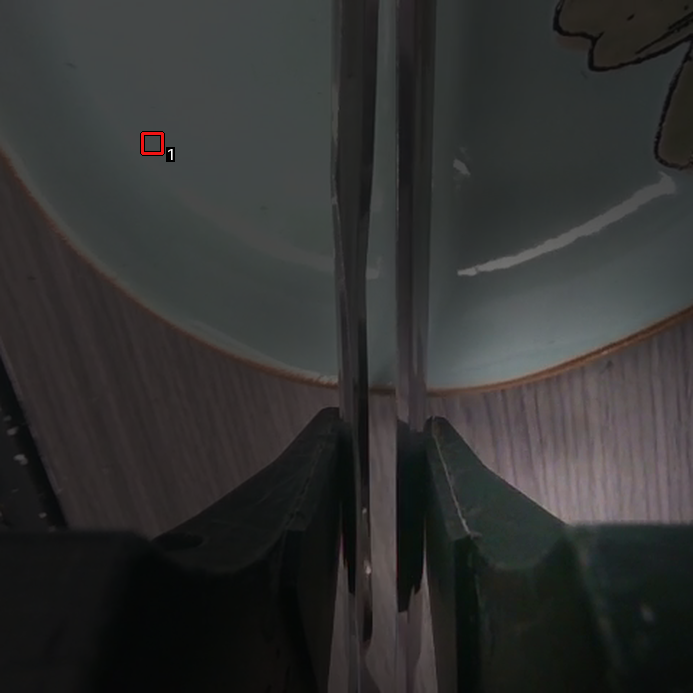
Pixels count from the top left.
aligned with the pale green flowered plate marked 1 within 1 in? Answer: no
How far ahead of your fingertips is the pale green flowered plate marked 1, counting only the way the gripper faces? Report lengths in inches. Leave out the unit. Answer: 1.7
